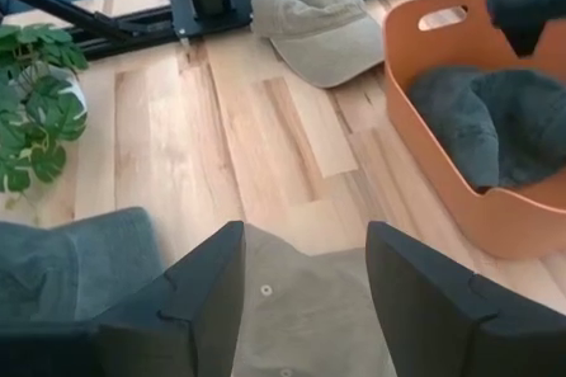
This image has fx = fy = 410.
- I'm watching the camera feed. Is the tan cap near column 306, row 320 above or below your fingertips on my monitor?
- Below.
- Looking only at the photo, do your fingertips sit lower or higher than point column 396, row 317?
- Higher.
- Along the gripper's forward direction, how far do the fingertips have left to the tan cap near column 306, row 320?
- 15.7 cm.
